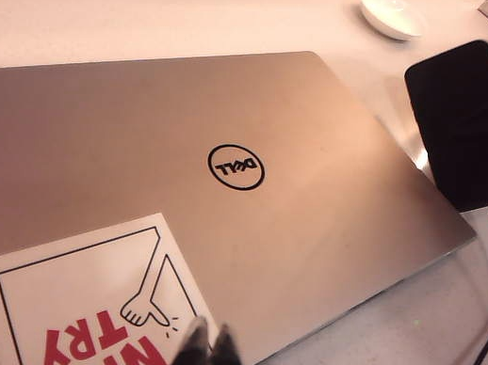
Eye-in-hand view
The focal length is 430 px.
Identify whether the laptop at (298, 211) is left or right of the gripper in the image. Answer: Right.
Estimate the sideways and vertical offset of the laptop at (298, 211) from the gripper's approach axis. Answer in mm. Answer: 37 mm right, then 80 mm down.
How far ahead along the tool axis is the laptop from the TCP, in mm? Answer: 168 mm.
